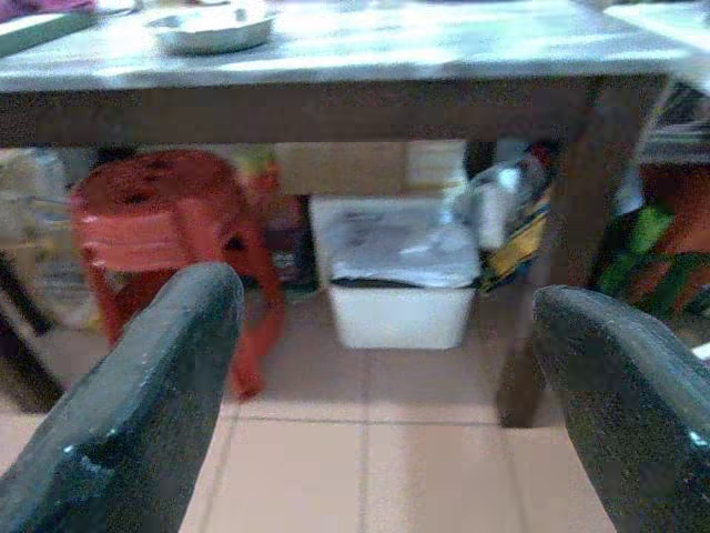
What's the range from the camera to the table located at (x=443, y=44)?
Approx. 49.1 cm.
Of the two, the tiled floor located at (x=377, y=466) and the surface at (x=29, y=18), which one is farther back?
The tiled floor located at (x=377, y=466).
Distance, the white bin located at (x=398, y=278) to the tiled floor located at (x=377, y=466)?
Approx. 36.3 cm.
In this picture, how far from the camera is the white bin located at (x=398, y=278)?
Approx. 90.1 cm.
